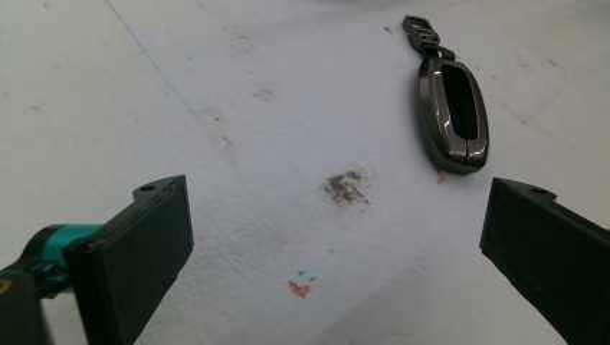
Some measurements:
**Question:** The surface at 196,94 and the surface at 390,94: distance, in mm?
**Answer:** 120 millimeters

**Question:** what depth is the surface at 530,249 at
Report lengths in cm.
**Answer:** Estimated at 7.9 centimeters.

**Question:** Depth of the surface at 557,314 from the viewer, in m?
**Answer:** Somewhere near 0.072 meters.

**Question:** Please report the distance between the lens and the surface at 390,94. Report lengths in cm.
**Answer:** 20.2 centimeters from the camera.

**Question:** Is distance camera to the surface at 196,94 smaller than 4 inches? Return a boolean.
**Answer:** false

